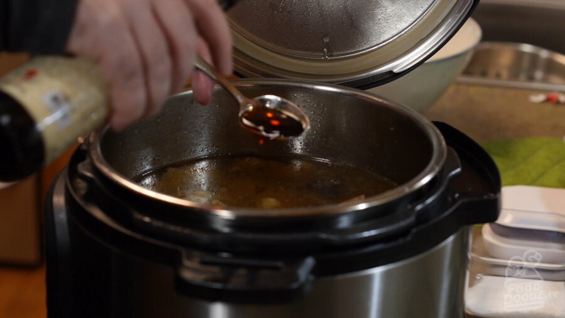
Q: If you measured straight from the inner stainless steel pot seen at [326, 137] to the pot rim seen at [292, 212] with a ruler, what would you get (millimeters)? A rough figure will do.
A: 205 millimetres.
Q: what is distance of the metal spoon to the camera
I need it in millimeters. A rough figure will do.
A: 714 millimetres.
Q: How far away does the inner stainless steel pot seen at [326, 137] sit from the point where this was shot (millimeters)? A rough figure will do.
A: 778 millimetres.
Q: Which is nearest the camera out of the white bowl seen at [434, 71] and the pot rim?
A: The pot rim.
